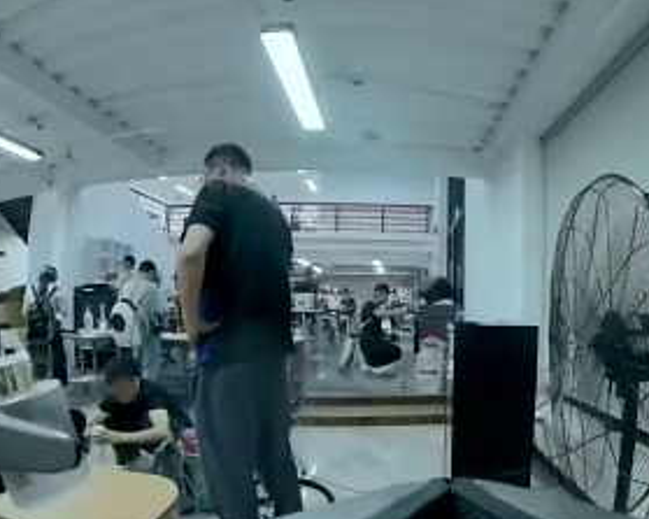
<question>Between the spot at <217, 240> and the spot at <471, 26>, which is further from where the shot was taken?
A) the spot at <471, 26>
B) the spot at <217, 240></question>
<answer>A) the spot at <471, 26></answer>
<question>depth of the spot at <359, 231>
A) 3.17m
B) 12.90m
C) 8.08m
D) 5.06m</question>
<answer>D) 5.06m</answer>
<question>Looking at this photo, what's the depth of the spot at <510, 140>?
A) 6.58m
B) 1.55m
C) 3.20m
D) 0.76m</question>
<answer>C) 3.20m</answer>
